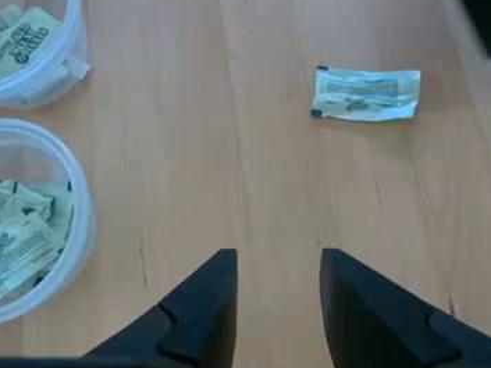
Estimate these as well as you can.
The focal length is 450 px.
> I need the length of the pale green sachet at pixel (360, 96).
~59 millimeters
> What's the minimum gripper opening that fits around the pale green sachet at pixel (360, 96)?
~30 millimeters
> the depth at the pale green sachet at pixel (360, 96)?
~269 millimeters
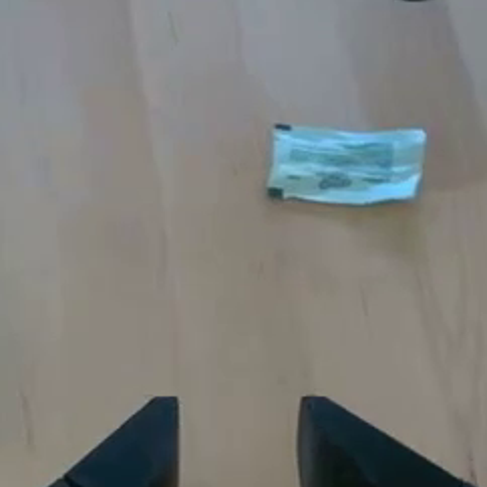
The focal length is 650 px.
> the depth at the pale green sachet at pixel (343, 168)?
~270 millimeters
